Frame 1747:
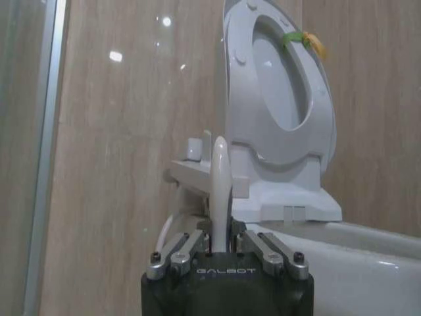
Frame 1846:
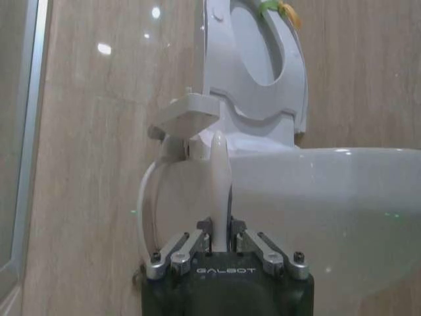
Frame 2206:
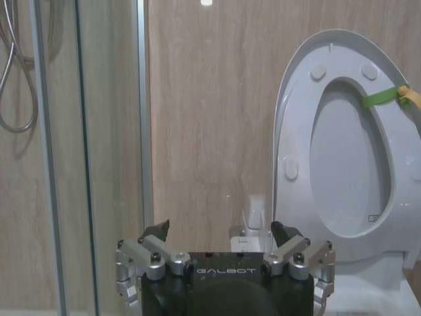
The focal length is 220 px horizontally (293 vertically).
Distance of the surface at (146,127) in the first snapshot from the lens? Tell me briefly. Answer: About 29.4 inches from the camera.
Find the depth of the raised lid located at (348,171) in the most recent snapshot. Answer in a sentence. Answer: Its depth is about 23.2 inches.
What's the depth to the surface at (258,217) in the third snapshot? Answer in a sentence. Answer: It's roughly 28.5 inches from the lens.
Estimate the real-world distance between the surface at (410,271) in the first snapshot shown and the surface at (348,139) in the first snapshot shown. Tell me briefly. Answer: approx 31.2 inches
